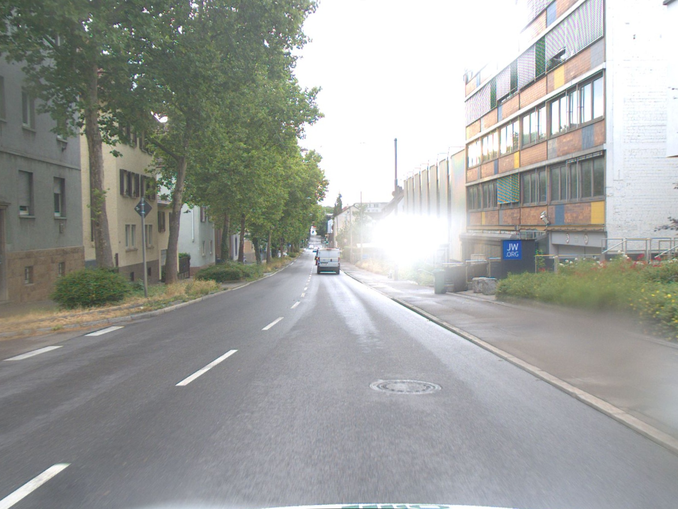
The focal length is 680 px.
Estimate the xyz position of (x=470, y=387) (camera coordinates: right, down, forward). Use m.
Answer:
(1.49, 1.44, 7.75)

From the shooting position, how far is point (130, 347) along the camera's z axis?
1163cm

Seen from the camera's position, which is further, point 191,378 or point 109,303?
point 109,303

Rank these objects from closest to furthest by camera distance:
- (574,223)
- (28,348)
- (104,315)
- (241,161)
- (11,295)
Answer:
(28,348) < (104,315) < (11,295) < (574,223) < (241,161)

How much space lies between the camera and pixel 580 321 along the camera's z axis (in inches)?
542

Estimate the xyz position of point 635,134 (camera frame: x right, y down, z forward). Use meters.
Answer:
(12.69, -4.90, 28.85)

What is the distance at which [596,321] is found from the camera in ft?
44.5

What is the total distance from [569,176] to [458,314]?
64.0 feet

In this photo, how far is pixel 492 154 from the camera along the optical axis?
47.8 metres

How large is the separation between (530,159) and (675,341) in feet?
99.2

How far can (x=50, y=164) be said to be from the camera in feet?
91.5

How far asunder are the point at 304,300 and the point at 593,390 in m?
16.3

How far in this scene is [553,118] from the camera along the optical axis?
36.1 metres

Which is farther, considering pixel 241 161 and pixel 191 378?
pixel 241 161

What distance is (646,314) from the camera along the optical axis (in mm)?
11549

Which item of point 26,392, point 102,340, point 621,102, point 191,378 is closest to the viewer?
point 26,392

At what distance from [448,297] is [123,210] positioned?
71.5 ft

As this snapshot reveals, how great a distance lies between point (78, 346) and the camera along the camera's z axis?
12.0 metres

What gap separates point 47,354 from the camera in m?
10.9

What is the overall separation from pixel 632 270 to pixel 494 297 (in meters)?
6.83

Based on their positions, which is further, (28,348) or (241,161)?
(241,161)

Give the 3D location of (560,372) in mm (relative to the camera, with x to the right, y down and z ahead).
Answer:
(2732, 1387, 8351)

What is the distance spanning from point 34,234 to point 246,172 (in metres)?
12.0
